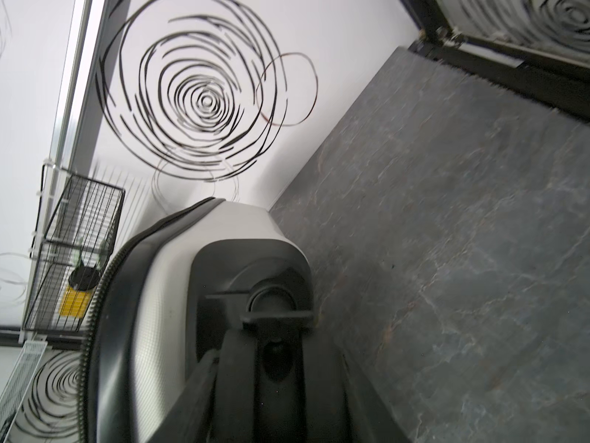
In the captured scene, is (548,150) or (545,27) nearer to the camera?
(548,150)

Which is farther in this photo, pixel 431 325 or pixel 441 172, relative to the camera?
pixel 441 172

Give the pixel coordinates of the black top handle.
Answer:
[235, 384]

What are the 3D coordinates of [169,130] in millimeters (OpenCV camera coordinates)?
(-239, -161, 451)

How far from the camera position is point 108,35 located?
343 millimetres

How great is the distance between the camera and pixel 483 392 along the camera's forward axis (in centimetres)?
22.8

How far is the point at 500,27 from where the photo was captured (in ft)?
1.118

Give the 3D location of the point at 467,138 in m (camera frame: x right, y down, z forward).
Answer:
(0.201, -0.090, 0.306)

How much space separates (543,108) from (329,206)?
10.92 inches

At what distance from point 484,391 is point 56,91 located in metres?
0.646

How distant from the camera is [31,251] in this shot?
0.495 m

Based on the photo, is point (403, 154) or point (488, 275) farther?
point (403, 154)

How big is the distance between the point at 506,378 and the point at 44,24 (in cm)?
64.8

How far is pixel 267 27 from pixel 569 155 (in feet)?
1.295

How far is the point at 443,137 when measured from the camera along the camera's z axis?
0.329 metres

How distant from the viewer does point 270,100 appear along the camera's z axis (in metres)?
0.458

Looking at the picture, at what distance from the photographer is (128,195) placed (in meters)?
0.520

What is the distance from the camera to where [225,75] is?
0.415m
